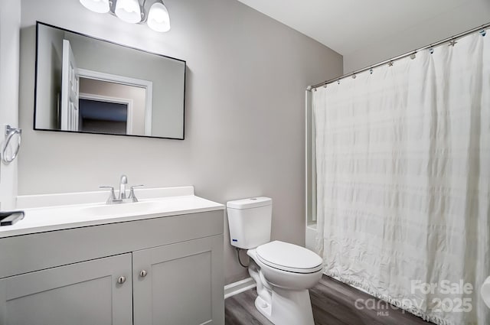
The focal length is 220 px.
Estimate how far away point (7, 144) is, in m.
0.97
